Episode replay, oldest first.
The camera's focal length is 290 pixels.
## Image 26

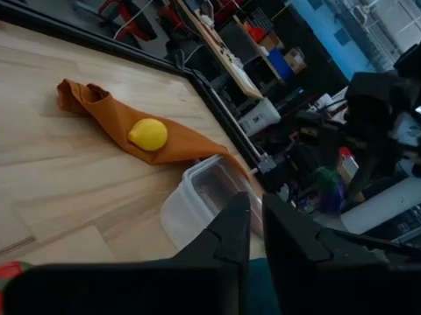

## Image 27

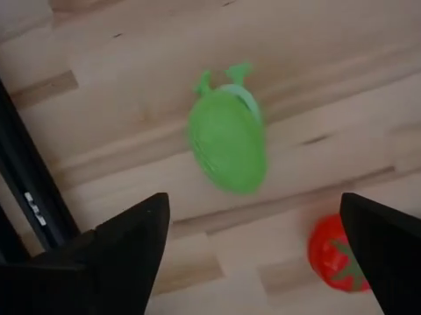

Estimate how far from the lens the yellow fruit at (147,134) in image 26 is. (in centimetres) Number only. 36.7
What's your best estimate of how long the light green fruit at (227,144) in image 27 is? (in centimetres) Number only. 7.0
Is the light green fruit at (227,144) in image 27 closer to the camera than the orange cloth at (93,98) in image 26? yes
